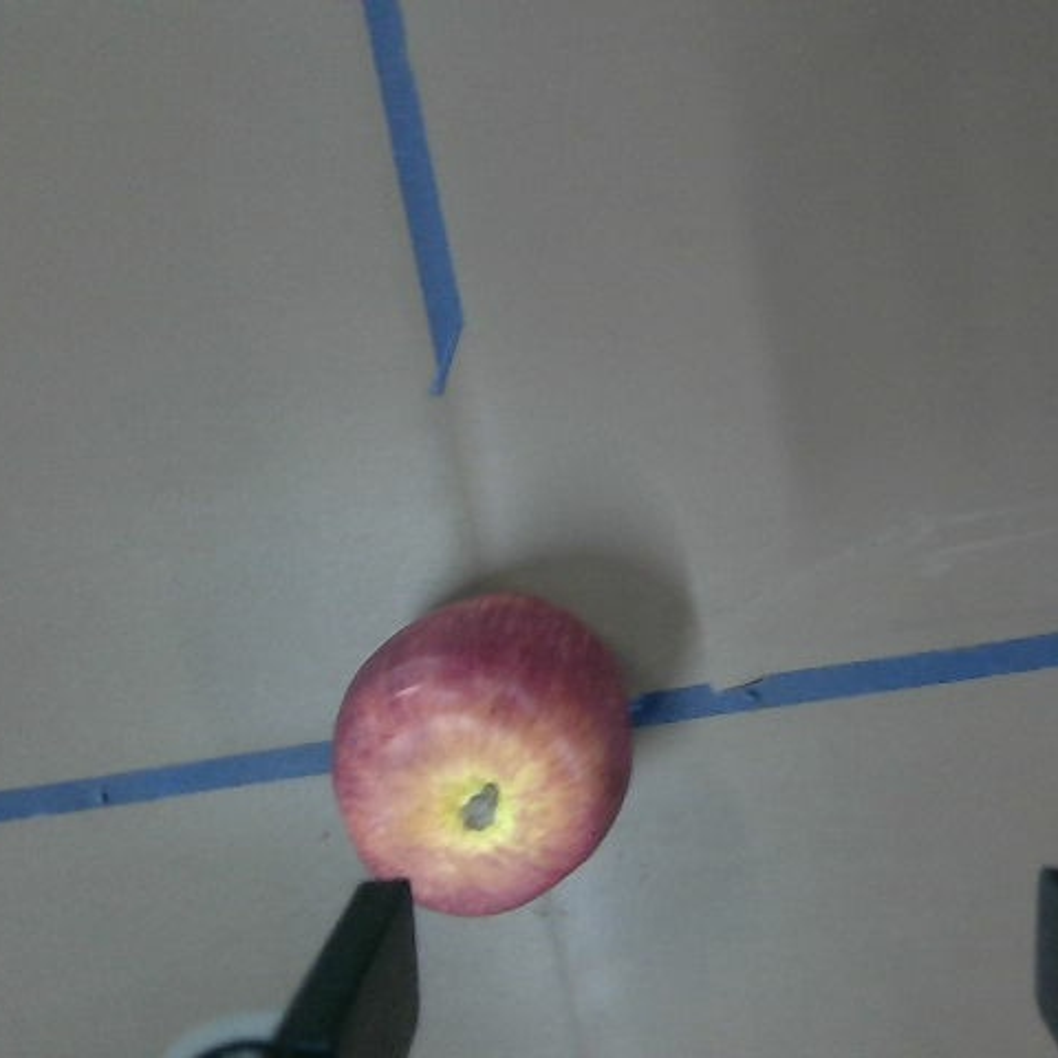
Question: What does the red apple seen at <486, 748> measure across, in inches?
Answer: 2.8 in

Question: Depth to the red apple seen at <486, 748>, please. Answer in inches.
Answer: 9.4 in

